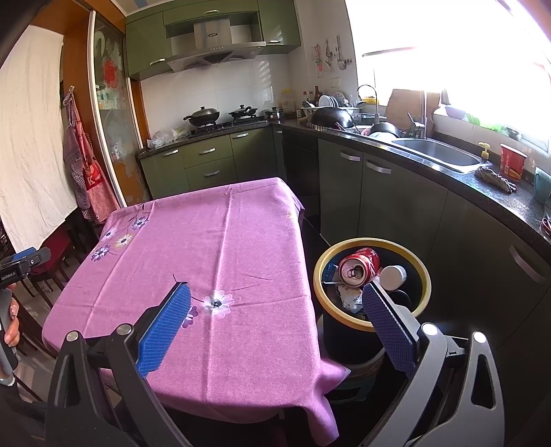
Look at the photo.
Using depth, how far is the point at (x=359, y=253) from the bin @ (x=425, y=271)? Answer in millimeters. Number only.
151
Depth of the steel sink @ (x=437, y=154) from the viewer? Answer in millimeters. Number only.
727
Depth reading at the bin @ (x=425, y=271)? Answer in millimeters. Number only.
332
Could you estimate how far the point at (x=359, y=253) is from the camera? Answer in millimeters. Number only.
421
Distance to the point at (x=273, y=173) exceeds distance to the point at (x=403, y=184) by how much? Answer in millimeters. Number only.
1462
how far is the steel sink @ (x=437, y=154) from the point at (x=167, y=109) in real life
Answer in millimeters. Number only.
2440
How far does the camera sit from the point at (x=139, y=280)? Answer in millimeters. Number only.
348
Camera distance of the point at (x=196, y=90)? Answer in millimeters. Number only.
1852
